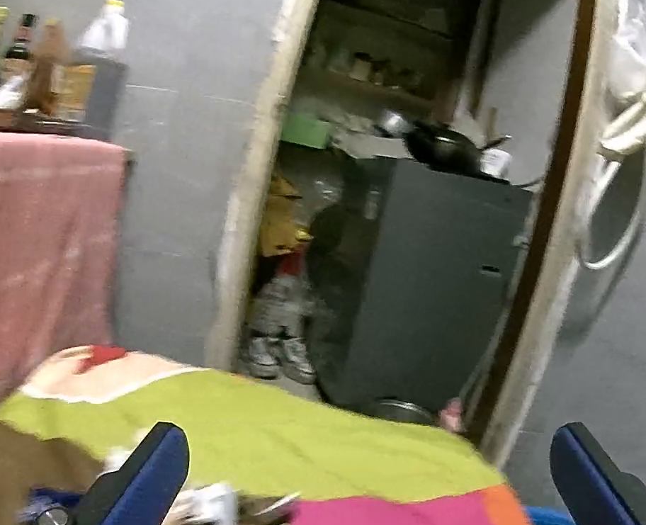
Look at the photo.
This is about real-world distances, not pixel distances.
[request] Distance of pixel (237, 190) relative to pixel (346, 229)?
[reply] 77cm.
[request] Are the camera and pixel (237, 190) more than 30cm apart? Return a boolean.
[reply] True
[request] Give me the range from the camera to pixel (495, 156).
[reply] 147cm.
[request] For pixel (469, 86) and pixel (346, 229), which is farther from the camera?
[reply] Pixel (469, 86).
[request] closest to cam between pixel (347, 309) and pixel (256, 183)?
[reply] Pixel (256, 183).
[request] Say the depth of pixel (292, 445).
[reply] 36cm.
